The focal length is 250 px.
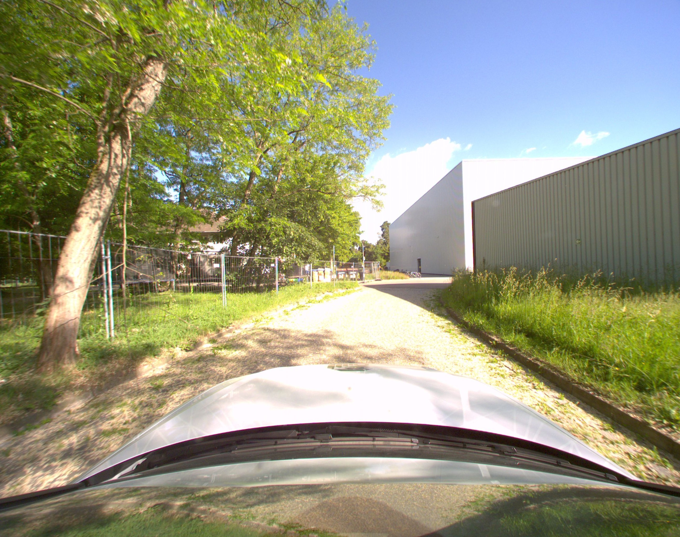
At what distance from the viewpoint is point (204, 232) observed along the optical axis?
39099 mm

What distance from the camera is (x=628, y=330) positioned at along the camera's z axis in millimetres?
3632

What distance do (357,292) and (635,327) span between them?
12368 millimetres

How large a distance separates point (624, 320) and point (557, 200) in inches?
339

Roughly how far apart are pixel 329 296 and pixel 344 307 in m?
4.14

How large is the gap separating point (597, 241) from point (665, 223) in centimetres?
191

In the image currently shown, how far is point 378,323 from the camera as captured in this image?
667 cm

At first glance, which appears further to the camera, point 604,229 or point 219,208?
point 219,208

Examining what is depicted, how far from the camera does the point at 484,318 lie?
6233 millimetres

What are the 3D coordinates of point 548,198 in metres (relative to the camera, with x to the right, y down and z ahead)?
(8.74, -2.90, 10.92)

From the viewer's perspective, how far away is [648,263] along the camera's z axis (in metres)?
7.46

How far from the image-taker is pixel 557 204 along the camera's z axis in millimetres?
10458

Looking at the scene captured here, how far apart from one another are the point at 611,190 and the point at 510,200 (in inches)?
201

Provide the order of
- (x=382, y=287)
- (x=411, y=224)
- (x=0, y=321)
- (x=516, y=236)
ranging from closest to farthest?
(x=0, y=321), (x=516, y=236), (x=382, y=287), (x=411, y=224)

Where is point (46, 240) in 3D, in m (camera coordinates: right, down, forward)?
(-10.24, -0.90, 8.74)

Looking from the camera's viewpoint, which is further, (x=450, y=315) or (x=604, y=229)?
(x=604, y=229)

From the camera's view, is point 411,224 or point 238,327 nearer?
point 238,327

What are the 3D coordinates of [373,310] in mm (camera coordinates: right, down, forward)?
(972, 1472, 8693)

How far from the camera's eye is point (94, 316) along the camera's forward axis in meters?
8.11

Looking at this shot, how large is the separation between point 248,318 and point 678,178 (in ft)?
40.4

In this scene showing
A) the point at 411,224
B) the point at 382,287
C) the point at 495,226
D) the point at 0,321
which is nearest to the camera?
the point at 0,321

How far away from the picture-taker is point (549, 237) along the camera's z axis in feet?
35.9

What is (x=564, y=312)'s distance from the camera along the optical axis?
4.34m
